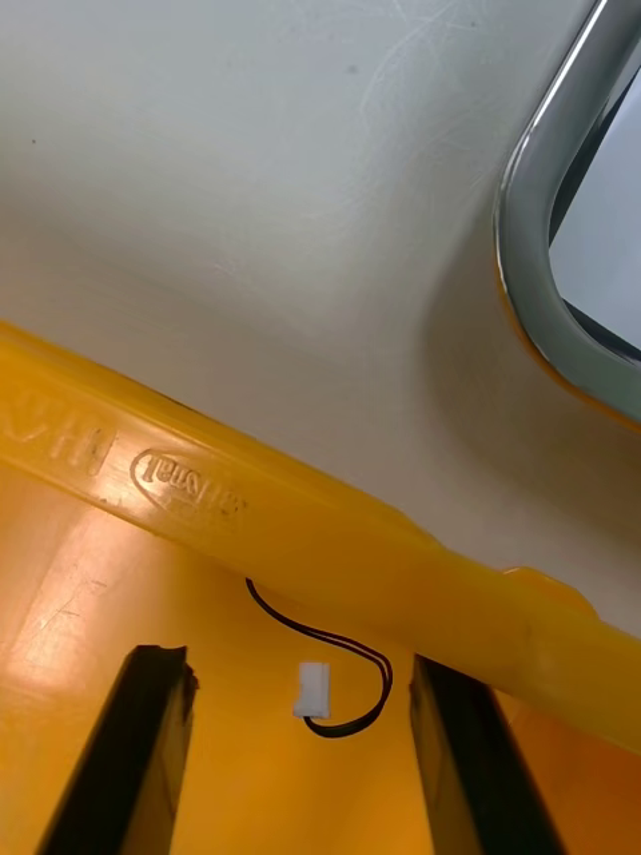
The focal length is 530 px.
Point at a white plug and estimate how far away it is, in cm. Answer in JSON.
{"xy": [322, 686], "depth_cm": 14.6}
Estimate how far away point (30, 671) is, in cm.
14.1
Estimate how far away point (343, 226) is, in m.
0.137
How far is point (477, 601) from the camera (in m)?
0.078
